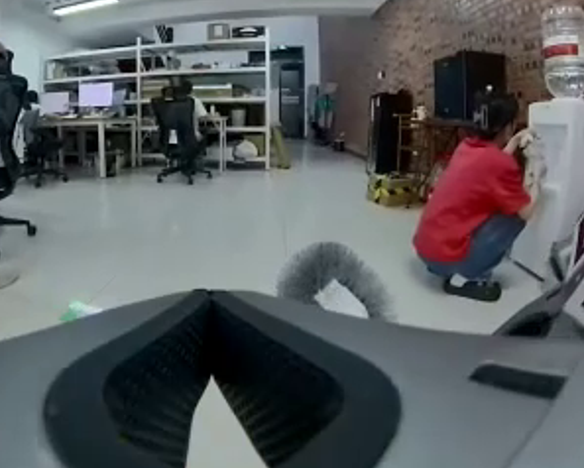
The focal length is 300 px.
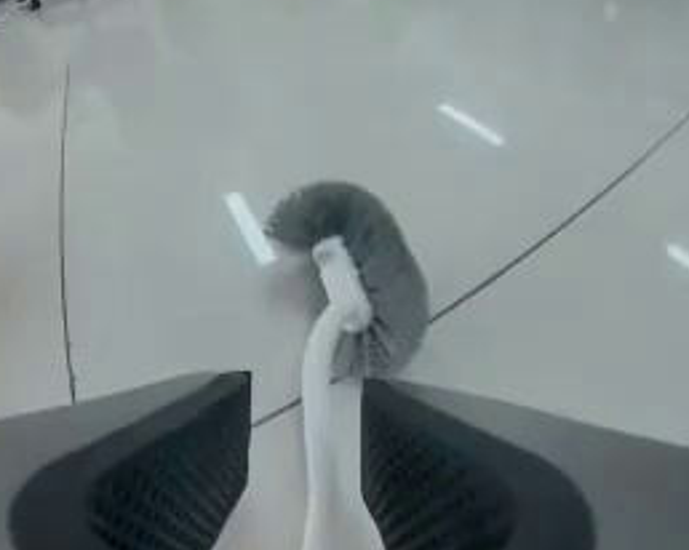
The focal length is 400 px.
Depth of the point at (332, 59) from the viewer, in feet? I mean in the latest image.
~1.7 ft
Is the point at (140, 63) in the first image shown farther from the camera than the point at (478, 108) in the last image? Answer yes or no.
yes
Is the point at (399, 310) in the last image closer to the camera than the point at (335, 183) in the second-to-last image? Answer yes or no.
yes
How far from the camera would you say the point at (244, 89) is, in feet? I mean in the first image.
~13.5 ft
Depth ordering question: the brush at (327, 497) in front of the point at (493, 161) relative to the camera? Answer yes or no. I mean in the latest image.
yes
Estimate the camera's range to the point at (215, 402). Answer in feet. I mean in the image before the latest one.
~2.7 ft
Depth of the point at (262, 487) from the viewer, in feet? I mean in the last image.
~0.6 ft
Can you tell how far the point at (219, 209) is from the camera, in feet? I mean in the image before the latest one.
~8.2 ft
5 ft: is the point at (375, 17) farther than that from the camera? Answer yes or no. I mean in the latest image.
no
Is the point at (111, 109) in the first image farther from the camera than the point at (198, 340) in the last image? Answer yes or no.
yes
